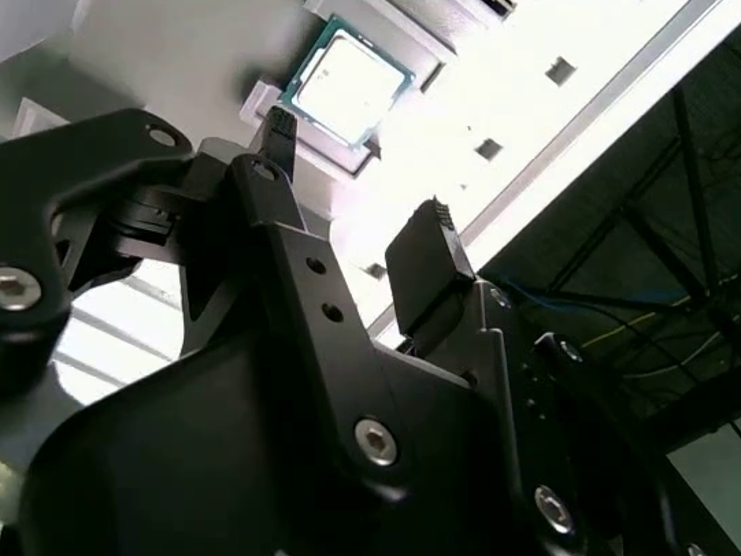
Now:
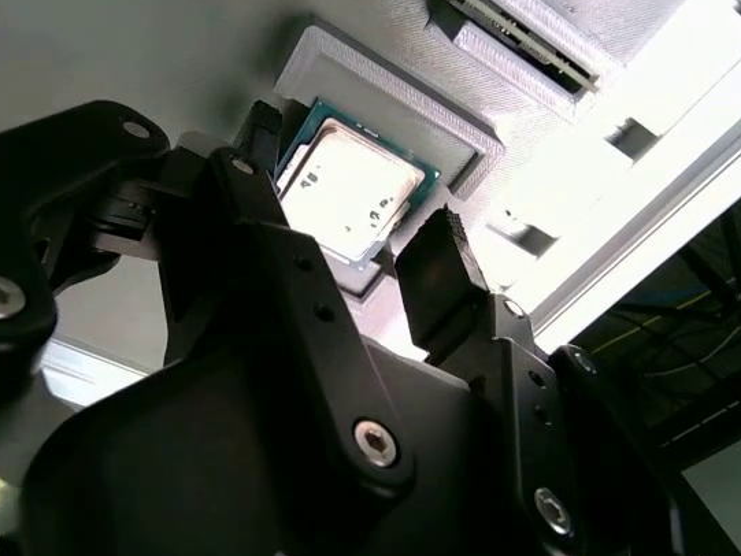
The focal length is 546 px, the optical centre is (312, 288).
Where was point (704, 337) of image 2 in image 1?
[685, 341]
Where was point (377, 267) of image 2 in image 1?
[367, 151]
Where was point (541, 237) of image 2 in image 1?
[494, 146]
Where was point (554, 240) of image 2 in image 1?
[502, 148]
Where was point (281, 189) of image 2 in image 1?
[303, 80]
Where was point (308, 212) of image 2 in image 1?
[321, 101]
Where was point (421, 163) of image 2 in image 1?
[402, 68]
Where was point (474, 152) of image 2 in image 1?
[439, 62]
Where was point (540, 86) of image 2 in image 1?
[480, 10]
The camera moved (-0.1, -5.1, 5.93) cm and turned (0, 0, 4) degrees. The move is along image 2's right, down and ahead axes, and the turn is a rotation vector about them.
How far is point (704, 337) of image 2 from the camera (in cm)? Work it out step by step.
In image 1: (685, 341)
Lens distortion: too large to triangulate
Estimated depth ~ 128.3 cm
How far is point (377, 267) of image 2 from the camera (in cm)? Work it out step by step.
In image 1: (367, 151)
Lens distortion: small
Corrected for the turn = (367, 151) rotated by (0, 0, -4) degrees = (357, 147)
Disparity in y = 147 - 267 = -120 px
Pixels from centre = 147 - 288 = -141 px
Depth = (focal length * move down - pixels from centre * move ahead) / disparity = (546 * (-5.1) - (-141) * 5.93) / (-120) = (-2784.6 - (-836.13)) / (-120) = -1948.47 / (-120) = 16.2 cm
